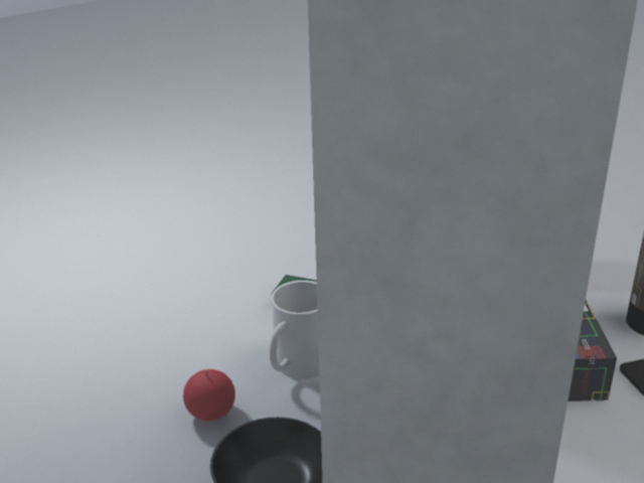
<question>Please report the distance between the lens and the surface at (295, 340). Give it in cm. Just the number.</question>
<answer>105.2</answer>
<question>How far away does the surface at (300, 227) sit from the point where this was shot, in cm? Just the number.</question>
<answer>145.7</answer>
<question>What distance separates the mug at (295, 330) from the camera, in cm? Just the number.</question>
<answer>104.4</answer>
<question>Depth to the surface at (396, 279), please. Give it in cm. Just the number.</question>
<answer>61.7</answer>
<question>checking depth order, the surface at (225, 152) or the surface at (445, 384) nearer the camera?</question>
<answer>surface at (445, 384)</answer>
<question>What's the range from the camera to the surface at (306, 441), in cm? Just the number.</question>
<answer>95.4</answer>
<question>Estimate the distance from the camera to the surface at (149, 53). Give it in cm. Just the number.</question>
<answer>244.4</answer>
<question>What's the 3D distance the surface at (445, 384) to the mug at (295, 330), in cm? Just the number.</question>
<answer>41.0</answer>
